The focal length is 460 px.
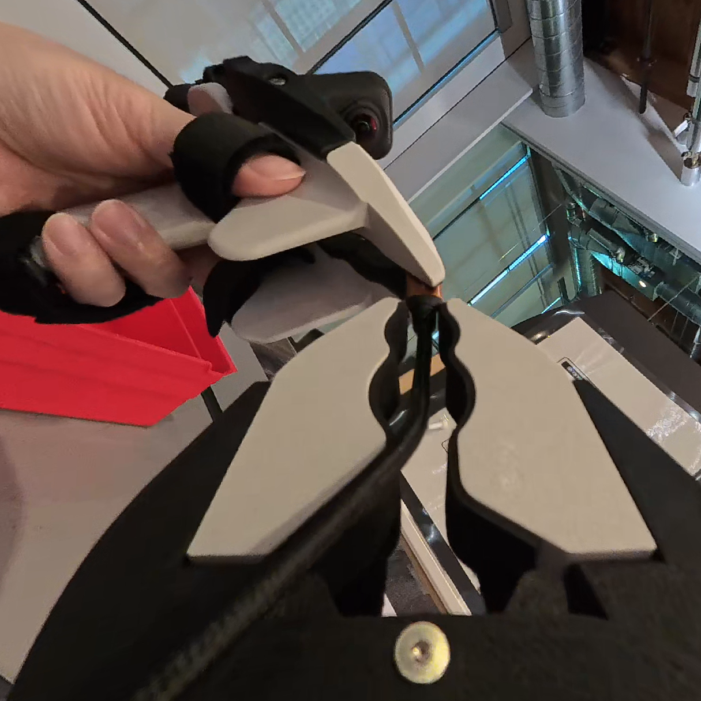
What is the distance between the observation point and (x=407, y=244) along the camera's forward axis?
141mm

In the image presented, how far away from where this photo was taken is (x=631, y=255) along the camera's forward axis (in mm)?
3953

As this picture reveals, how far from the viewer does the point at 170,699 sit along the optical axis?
0.172ft

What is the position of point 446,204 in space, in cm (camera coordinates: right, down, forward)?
(81.6, -120.7, 367.5)

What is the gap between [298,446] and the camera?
0.08m

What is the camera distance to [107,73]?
165 mm

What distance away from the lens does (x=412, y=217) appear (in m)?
0.15

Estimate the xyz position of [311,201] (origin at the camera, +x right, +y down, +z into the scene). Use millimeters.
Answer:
(-11, -49, 152)

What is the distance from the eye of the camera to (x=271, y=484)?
0.257 feet

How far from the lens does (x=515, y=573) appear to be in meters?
0.07

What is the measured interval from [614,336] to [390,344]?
544 mm

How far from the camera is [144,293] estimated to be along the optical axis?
20.1 cm

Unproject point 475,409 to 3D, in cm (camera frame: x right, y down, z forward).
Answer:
(2.5, 1.1, 8.7)
